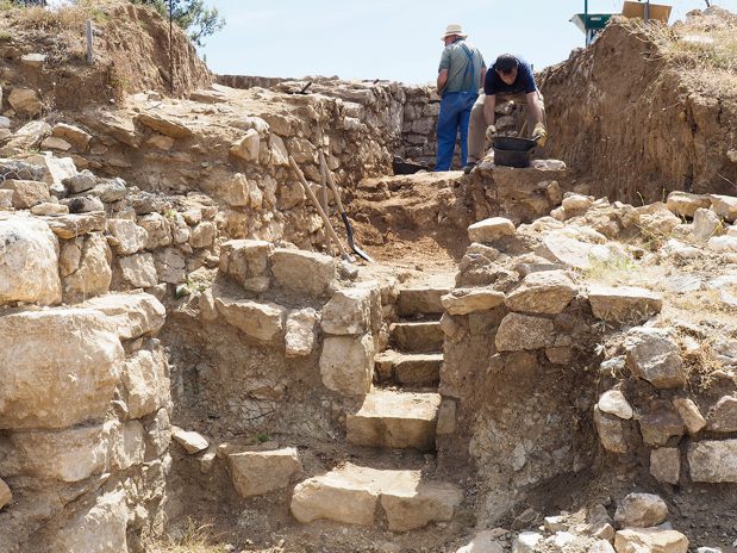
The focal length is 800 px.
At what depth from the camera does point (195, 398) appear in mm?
5181

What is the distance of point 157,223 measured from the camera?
16.2ft

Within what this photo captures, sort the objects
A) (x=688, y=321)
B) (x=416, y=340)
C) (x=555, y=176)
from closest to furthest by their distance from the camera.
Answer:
(x=688, y=321)
(x=416, y=340)
(x=555, y=176)

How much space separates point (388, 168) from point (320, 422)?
19.2 feet

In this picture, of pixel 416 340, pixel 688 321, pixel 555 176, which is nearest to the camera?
pixel 688 321

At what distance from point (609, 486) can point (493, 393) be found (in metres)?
0.99

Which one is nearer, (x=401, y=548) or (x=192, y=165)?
(x=401, y=548)

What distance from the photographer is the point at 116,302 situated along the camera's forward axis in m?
4.22

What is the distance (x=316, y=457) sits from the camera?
16.3 ft

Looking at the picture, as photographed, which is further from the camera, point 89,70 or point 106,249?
point 89,70

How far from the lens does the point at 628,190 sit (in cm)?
728

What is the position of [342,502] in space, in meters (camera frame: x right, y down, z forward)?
(-0.15, 1.30, 4.65)

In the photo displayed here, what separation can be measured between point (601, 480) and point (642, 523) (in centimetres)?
34

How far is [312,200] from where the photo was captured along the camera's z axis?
24.5 ft

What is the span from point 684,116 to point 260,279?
12.6ft

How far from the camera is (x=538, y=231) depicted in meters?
5.65

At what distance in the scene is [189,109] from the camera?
6602 millimetres

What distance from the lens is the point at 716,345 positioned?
397 centimetres

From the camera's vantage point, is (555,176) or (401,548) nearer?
(401,548)

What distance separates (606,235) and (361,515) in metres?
2.73

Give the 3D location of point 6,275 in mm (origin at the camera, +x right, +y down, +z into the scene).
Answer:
(-1519, -3, 3372)

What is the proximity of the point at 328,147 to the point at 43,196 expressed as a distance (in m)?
4.43

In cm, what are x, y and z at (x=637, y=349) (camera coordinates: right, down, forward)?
(132, 36, 395)
